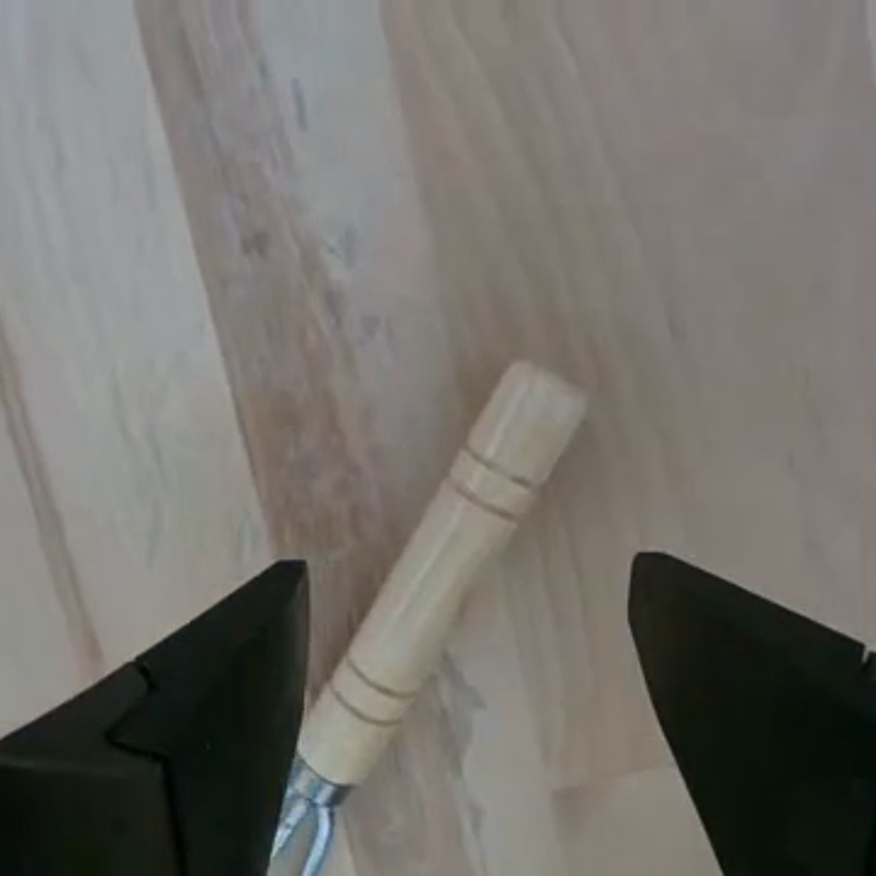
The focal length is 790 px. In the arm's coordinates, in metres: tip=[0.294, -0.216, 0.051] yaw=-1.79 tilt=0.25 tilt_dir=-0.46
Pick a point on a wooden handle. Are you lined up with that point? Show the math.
Wooden handle: pixel (534, 412)
Where the gripper would land: (434, 527)
Gap right in the image ≈ 0.018 m
Gap up in the image ≈ 0.021 m
Image right, in the arm's axes = (cos(yaw), sin(yaw)) = (cos(-1.79), sin(-1.79)) = (-0.217, -0.976)
Image up, in the arm's axes = (-sin(yaw), cos(yaw)) = (0.976, -0.217)
Move = gap right · image right + gap up · image up = 0.018 · (-0.217, -0.976) + 0.021 · (0.976, -0.217) = (0.017, -0.022) m
Goal = tip + move = (0.294, -0.216) + (0.017, -0.022) = (0.311, -0.238) m
Length of the move = √(0.017² + (-0.022)²) = 0.028 m
Lined up (within 0.02 m)? 0.028 ≥ 0.02, so no
